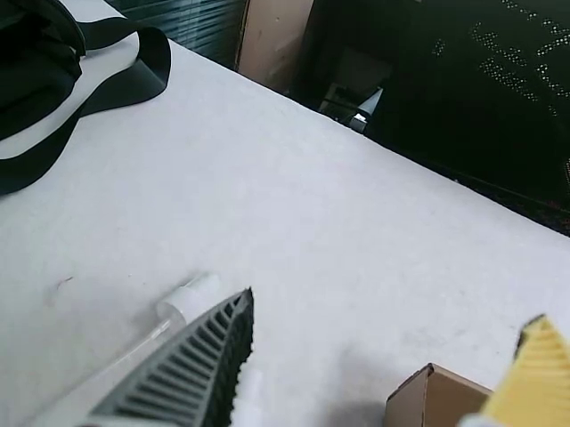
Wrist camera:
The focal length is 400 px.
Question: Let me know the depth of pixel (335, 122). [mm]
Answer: ~476 mm

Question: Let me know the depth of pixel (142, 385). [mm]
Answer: ~79 mm

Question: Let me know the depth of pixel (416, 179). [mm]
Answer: ~441 mm

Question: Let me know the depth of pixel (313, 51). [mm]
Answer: ~1423 mm

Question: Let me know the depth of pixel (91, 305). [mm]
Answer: ~237 mm

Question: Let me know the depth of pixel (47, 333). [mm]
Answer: ~219 mm

